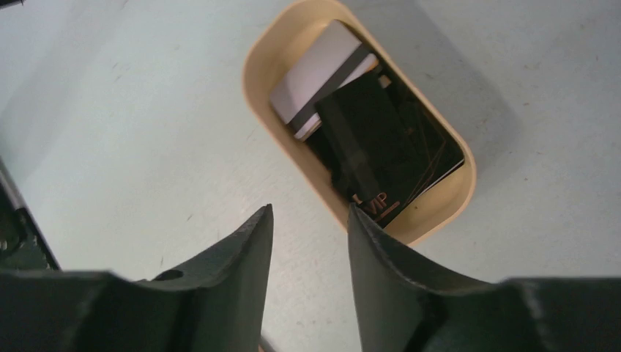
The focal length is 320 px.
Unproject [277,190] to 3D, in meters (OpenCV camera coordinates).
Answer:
(-0.033, 0.013, 0.295)

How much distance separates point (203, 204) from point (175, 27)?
18.1cm

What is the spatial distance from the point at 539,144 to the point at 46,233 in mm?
572

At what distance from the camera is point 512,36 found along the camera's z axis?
21.7cm

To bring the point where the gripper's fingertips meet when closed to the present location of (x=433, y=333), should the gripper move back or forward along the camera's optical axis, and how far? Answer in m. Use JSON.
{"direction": "back", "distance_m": 0.097}

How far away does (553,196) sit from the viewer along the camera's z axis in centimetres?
22.0

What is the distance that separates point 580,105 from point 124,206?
0.44 meters

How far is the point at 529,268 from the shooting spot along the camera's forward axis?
23.0cm

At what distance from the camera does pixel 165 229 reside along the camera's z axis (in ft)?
1.15

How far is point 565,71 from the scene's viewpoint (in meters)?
0.21

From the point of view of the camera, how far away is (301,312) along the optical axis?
0.30m

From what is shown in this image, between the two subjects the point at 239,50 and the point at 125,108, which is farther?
the point at 125,108

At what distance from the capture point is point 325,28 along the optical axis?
10.05 inches

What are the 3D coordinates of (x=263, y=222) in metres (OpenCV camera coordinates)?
(-0.019, 0.017, 0.119)

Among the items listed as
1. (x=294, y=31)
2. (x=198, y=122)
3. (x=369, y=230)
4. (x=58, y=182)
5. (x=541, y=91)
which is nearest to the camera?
(x=369, y=230)

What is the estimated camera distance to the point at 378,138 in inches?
9.25

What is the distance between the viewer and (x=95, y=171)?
1.240 ft

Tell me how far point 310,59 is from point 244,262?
0.697 ft

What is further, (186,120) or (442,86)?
(186,120)

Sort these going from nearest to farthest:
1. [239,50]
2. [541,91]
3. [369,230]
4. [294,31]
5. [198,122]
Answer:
[369,230]
[541,91]
[294,31]
[239,50]
[198,122]

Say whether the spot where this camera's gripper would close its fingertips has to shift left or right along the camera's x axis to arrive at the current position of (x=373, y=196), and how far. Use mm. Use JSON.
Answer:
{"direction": "right", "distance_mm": 48}

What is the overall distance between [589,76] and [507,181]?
83mm

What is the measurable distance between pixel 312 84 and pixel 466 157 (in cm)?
12.8

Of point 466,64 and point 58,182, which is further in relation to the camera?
point 58,182

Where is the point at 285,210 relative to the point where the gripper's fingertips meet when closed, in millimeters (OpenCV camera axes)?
(-24, 15, 145)

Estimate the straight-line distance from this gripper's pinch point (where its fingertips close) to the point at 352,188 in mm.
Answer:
103

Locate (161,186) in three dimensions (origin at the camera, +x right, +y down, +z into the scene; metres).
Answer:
(-0.166, 0.012, 0.344)
